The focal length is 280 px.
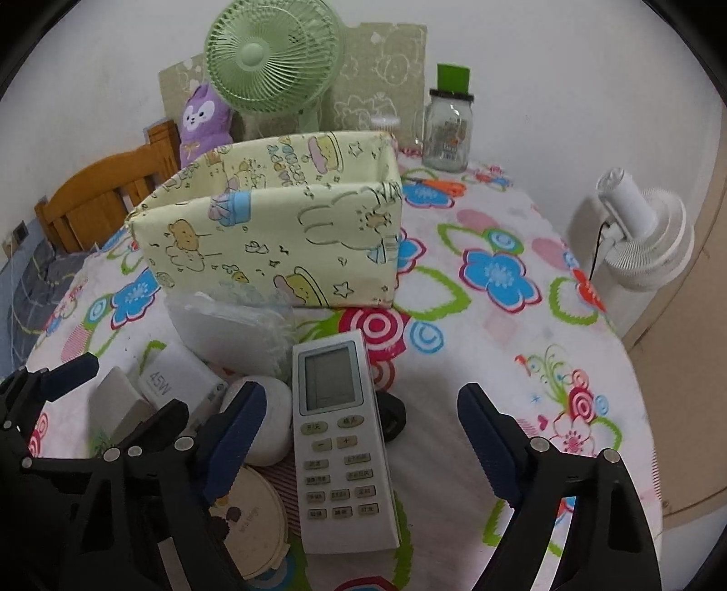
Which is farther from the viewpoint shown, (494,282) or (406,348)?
(494,282)

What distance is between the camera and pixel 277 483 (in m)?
0.129

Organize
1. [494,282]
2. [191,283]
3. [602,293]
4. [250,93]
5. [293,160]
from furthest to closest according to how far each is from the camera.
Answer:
[602,293]
[250,93]
[293,160]
[494,282]
[191,283]

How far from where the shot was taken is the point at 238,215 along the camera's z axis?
0.144m

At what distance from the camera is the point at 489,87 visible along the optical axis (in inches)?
15.13

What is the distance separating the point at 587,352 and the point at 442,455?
0.154 metres

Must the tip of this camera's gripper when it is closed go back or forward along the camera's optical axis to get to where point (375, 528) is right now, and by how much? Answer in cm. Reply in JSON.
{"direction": "back", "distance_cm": 3.5}

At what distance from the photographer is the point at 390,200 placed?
0.461ft

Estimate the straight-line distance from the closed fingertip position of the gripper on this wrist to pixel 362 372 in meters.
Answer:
0.017

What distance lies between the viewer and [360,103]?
447 mm

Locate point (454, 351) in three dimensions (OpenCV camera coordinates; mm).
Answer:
(64, 27, 183)

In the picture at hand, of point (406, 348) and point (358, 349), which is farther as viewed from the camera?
point (406, 348)

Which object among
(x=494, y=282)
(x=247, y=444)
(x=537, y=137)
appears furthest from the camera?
(x=537, y=137)

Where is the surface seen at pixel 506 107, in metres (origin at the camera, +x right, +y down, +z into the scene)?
(0.302, -0.424, 0.408)

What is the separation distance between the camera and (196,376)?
5.67 inches

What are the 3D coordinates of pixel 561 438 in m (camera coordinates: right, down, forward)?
(0.129, 0.082, 0.133)

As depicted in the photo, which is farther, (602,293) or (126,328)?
(602,293)

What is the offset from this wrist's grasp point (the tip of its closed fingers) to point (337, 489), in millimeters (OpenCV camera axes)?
(-12, 45, -20)

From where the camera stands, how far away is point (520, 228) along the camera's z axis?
0.294m

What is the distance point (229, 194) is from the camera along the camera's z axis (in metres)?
0.138

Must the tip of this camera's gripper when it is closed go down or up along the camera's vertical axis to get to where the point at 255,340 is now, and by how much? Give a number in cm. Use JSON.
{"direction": "up", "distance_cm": 2.1}

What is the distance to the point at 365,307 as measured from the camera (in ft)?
0.695

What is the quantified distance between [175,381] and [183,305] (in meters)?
0.047

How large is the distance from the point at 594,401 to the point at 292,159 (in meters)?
0.348

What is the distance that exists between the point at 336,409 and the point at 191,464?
0.083 m

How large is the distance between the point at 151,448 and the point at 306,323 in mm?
138

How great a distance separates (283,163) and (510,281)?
0.254 meters
